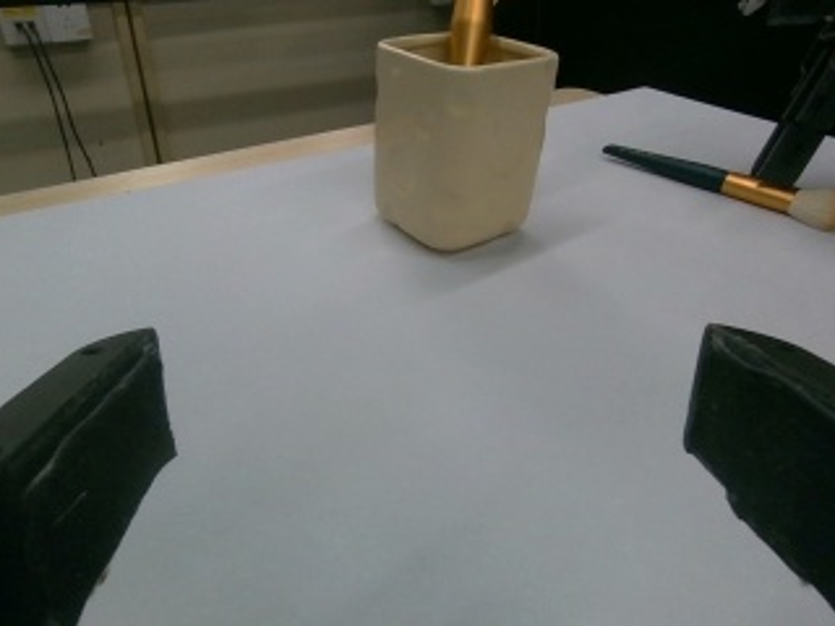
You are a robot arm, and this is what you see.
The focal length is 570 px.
The real-world width of the cream cup at x=460, y=139 is close to 9.7 cm.
Depth-wise, of the grasped brush at x=731, y=186 and the cream cup at x=460, y=139, the nearer is the cream cup.
